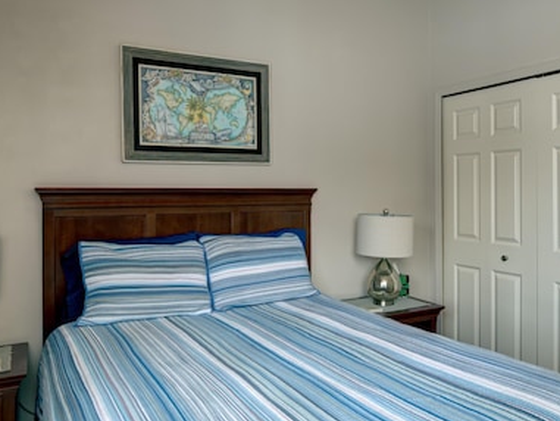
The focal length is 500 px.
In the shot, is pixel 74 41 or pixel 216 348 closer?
pixel 216 348

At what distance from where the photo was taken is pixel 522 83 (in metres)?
2.86

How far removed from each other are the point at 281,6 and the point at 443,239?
191 centimetres

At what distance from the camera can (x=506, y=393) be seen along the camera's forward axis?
140 cm

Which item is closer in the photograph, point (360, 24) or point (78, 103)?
point (78, 103)

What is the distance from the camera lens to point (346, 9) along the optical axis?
10.7ft

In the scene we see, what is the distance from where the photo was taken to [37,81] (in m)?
2.45

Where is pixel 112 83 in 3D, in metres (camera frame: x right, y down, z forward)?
(-0.87, -0.66, 2.61)

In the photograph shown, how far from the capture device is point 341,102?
10.8ft

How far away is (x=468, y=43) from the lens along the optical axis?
10.6 feet

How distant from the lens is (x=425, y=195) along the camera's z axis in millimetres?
3592

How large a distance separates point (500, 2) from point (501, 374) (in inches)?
94.8

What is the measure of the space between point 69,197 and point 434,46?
8.58 ft

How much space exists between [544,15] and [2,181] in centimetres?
299

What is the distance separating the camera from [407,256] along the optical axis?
10.5 feet

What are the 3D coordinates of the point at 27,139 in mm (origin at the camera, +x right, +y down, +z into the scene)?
(-1215, -345, 2438)

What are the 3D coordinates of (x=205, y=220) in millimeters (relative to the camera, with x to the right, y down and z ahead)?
(-420, 52, 2832)

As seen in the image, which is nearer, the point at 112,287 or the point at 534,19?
the point at 112,287

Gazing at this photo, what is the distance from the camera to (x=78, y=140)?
100 inches

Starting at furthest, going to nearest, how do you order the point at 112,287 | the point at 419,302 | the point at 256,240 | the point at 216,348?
the point at 419,302 → the point at 256,240 → the point at 112,287 → the point at 216,348

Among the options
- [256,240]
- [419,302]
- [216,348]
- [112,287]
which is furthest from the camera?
[419,302]

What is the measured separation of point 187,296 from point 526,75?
2.26 m

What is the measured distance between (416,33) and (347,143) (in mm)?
998
